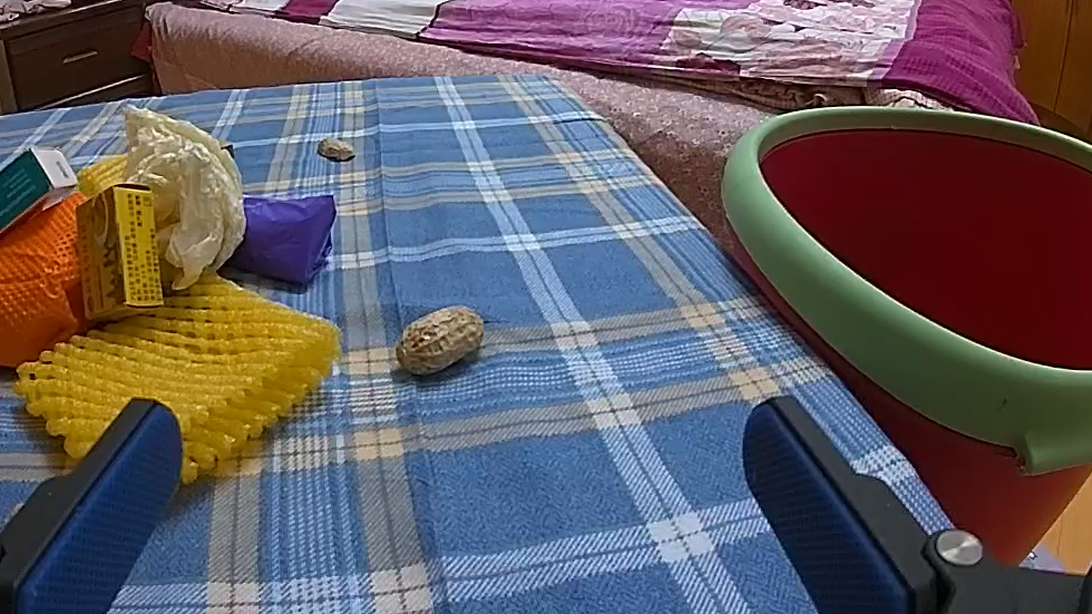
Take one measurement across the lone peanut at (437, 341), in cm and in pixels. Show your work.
Physical size ≈ 3.0 cm
Opposite edges: (395, 360), (483, 321)
Size in pixels = √((483 − 395)² + (360 − 321)²) = 96 px
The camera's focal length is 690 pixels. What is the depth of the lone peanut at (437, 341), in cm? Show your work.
Distance from the camera = focal length × physical size ÷ size in pixels = 690 × 3.0 ÷ 96 = 21.6 cm
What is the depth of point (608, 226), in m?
0.290
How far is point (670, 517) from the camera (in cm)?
15.0
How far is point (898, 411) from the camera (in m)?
0.181
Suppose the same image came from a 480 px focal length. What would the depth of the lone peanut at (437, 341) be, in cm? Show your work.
Distance from the camera = focal length × physical size ÷ size in pixels = 480 × 3.0 ÷ 96 = 15.0 cm
